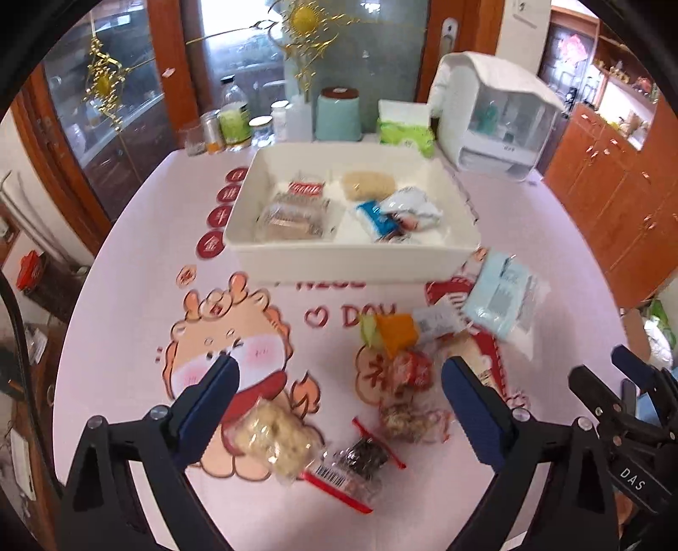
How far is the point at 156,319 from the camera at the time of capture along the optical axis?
1.027ft

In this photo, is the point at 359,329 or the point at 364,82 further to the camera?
the point at 364,82

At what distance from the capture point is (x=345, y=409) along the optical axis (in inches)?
10.44

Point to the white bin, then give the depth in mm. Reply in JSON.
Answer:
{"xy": [351, 263], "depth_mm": 310}

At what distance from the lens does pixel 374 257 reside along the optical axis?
0.298 m

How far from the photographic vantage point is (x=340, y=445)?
24.3cm

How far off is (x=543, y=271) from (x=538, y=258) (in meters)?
0.032

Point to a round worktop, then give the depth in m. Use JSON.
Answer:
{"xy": [126, 271], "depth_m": 0.358}

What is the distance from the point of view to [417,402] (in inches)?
10.43

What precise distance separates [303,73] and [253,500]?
0.817 m

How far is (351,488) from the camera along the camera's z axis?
21.5cm

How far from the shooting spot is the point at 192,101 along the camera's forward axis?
1.594ft

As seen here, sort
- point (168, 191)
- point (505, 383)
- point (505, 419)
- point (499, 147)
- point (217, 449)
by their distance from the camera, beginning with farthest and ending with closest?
point (168, 191) → point (499, 147) → point (505, 383) → point (217, 449) → point (505, 419)

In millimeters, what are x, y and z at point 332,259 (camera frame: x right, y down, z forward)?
(-5, -32, 303)

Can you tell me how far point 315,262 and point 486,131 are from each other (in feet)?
1.604

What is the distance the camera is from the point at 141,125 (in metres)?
1.104

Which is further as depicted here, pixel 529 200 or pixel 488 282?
pixel 529 200

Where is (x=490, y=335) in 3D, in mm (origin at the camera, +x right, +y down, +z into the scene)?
(213, 67, 314)

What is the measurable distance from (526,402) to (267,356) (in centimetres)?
35.0
